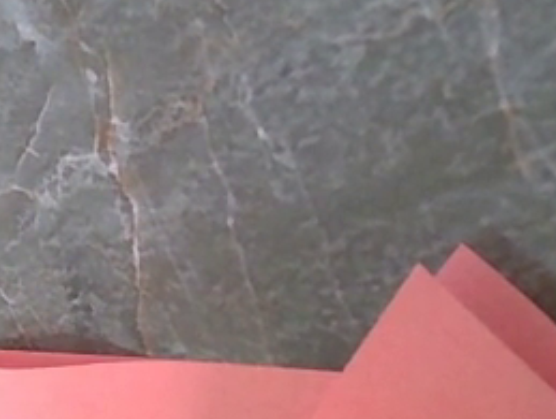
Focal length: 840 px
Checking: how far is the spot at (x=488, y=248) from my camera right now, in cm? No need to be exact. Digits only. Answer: 6
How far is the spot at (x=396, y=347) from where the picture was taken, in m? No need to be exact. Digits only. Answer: 0.07
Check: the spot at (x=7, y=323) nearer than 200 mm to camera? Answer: Yep.
